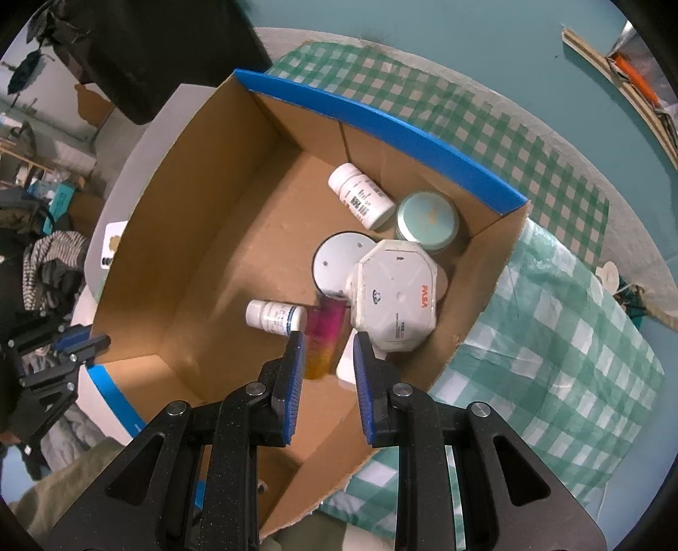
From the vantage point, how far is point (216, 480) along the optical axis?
0.134ft

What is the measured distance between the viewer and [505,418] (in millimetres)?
188

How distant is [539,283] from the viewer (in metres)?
0.194

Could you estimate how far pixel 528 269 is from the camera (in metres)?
0.198

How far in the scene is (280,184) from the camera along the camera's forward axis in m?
0.251

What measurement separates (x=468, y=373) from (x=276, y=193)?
0.833ft

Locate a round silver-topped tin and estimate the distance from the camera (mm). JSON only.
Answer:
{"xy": [426, 220], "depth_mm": 159}

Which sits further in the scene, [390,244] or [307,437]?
[307,437]

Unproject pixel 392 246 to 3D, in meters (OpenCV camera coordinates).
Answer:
(0.038, -0.017, 0.152)

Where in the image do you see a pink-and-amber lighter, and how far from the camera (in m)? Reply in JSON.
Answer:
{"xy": [324, 339], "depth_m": 0.209}

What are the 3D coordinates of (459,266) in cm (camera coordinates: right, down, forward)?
(10.1, -0.6, 18.3)

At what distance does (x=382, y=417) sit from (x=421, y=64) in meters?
0.849

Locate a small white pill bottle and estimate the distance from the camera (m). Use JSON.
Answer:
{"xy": [276, 316], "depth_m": 0.212}

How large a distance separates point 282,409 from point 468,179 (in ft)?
0.469

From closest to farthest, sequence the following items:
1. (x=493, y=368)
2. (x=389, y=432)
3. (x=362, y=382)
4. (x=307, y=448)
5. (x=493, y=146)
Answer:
1. (x=389, y=432)
2. (x=362, y=382)
3. (x=493, y=368)
4. (x=307, y=448)
5. (x=493, y=146)

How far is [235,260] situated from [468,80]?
2.484 feet

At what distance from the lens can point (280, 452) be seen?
8.93 inches

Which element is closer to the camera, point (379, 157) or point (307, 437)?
point (379, 157)

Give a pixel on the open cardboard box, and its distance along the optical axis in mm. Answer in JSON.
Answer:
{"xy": [204, 237], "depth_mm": 248}

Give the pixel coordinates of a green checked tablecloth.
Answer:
(551, 322)

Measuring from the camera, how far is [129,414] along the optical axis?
15.7 centimetres

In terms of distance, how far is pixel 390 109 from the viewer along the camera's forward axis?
594 mm
